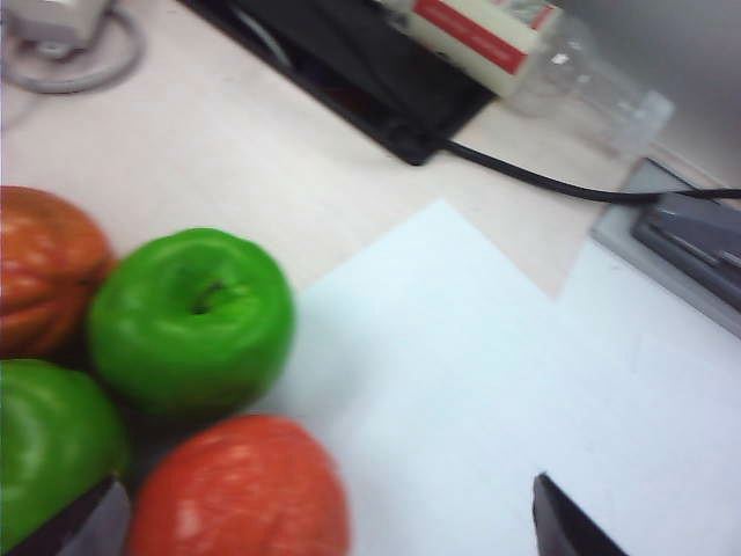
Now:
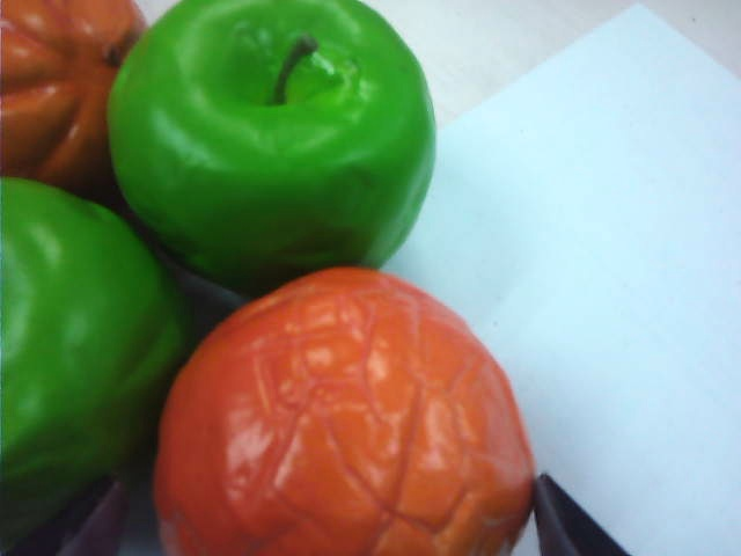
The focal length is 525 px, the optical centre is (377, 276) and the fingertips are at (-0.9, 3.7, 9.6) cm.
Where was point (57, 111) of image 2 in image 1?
[47, 317]
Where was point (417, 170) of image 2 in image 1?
[287, 341]
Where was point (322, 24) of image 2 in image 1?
[226, 262]
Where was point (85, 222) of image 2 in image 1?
[75, 391]
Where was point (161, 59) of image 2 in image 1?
[127, 289]
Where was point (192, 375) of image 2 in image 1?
[151, 488]
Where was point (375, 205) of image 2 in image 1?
[261, 365]
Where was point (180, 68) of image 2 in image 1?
[139, 295]
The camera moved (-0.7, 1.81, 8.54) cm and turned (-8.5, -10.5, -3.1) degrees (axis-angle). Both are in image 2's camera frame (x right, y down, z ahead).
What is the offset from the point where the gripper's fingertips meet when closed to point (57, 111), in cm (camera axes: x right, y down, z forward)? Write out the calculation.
In image 1: (47, 317)
Lens distortion: small
With the camera's turn undone = (47, 317) rotated by (8.5, 10.5, 3.1) degrees = (169, 225)
Shift in y = 225 - 111 = 114 px
Pixels from centre = 225 - 276 = -51 px
Depth = (focal length · move down - pixels from centre · move ahead) / shift = (525 · 1.81 - (-51) · 8.54) / 114 = (950.25 - (-435.54)) / 114 = 1385.79 / 114 = 12.2 cm
Right of the camera = (x - centre x) · depth / focal length = (57 - 377) · 12.2 / 525 = -7.4 cm
Down from the camera = (y - centre y) · depth / focal length = (111 - 276) · 12.2 / 525 = -3.8 cm
From the fingertips = (right, down, depth) - fingertips = (-7.4, -3.8, 12.2) - (-0.9, 3.7, 9.6) = (-6.5, -7.5, 2.6) cm
Between the fingers? no
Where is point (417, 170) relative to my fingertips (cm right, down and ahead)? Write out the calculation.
In image 1: (287, 341)
Lens distortion: small
With the camera's turn undone = (287, 341) rotated by (8.5, 10.5, 3.1) degrees = (383, 260)
Shift in y = 260 - 170 = 90 px
Pixels from centre = 260 - 276 = -16 px
Depth = (focal length · move down - pixels from centre · move ahead) / shift = (525 · 1.81 - (-16) · 8.54) / 90 = (950.25 - (-136.64)) / 90 = 1086.89 / 90 = 12.1 cm
Right of the camera = (x - centre x) · depth / focal length = (417 - 377) · 12.1 / 525 = 0.9 cm
Down from the camera = (y - centre y) · depth / focal length = (170 - 276) · 12.1 / 525 = -2.4 cm
From the fingertips = (right, down, depth) - fingertips = (0.9, -2.4, 12.1) - (-0.9, 3.7, 9.6) = (1.8, -6.1, 2.5) cm
Between the fingers? no
